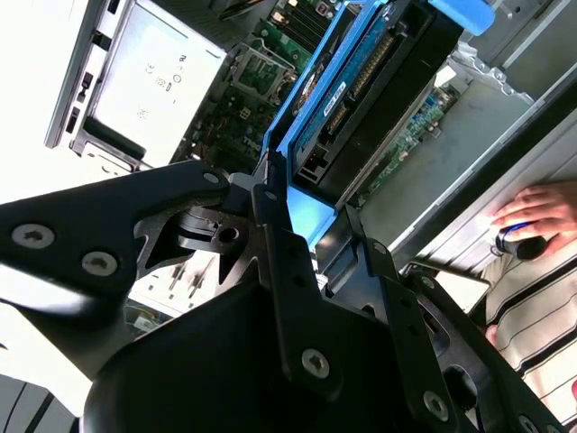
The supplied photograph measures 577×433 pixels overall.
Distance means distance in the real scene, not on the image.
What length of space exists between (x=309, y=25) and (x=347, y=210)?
328 mm

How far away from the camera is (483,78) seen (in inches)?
13.98

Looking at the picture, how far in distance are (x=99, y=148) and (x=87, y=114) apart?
3.0 centimetres

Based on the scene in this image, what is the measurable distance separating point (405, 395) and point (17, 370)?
78 mm

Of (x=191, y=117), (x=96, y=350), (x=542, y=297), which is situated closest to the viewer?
(x=96, y=350)

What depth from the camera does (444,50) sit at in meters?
0.12

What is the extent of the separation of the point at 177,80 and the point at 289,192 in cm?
20.8

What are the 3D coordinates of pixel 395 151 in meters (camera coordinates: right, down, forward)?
(0.144, -0.085, 0.475)

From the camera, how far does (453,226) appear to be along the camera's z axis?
559 millimetres

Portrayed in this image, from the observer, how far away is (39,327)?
0.06 metres

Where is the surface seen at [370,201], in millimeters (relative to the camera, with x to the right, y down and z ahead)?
(120, -18, 511)

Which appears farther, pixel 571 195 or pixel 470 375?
pixel 571 195

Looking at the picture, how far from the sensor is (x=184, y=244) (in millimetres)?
106

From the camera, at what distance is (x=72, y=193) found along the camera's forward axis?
0.08m

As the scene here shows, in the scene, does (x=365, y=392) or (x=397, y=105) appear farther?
(x=397, y=105)

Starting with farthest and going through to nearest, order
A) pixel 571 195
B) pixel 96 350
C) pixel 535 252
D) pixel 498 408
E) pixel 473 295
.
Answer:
pixel 473 295
pixel 535 252
pixel 571 195
pixel 498 408
pixel 96 350

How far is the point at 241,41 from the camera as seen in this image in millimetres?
372

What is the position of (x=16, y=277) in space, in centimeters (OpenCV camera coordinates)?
(-4.5, 1.0, 5.9)

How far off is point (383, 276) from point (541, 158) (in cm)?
52.0

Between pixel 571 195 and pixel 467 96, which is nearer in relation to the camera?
pixel 467 96

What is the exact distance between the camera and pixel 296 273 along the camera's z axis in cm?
8.4

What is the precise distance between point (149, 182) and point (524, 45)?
0.32 metres

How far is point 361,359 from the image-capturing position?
7.7 cm
